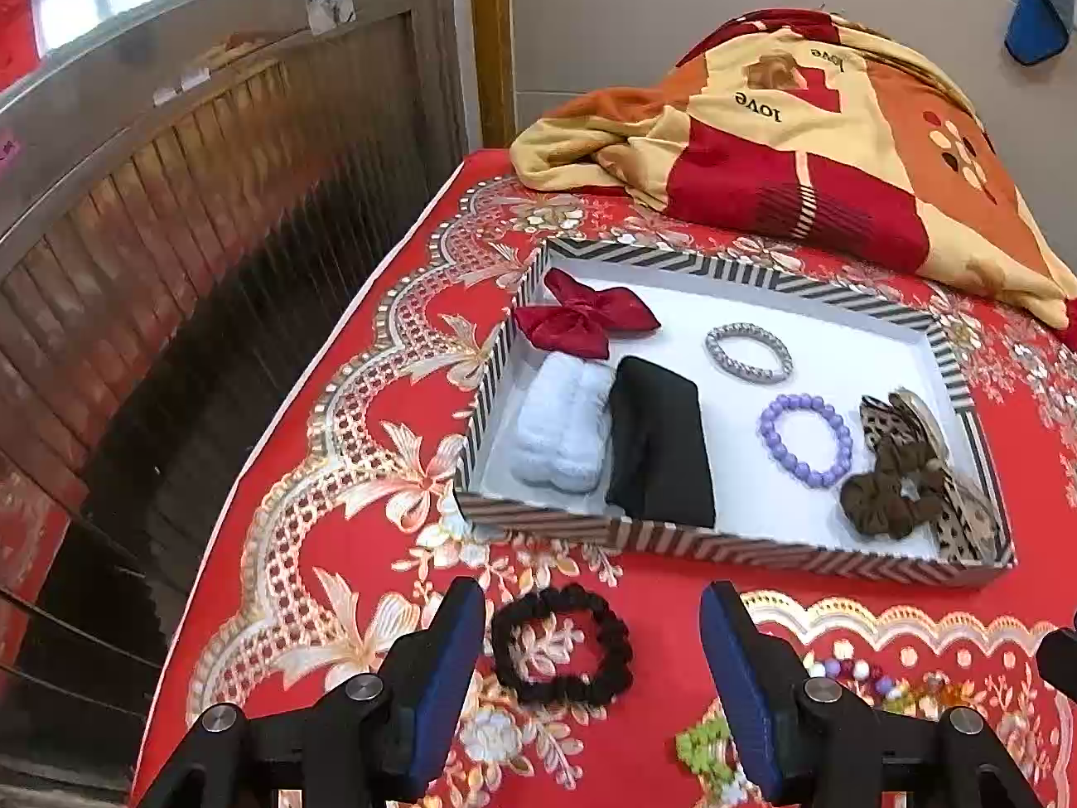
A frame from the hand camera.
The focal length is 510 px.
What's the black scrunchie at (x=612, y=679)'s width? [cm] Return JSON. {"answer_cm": 6.3}
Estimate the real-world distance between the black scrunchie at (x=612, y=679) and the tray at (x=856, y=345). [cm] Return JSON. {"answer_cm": 31.3}
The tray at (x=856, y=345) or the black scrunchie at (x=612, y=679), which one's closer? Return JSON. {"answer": "black scrunchie"}
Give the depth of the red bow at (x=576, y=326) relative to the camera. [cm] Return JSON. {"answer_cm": 30.4}
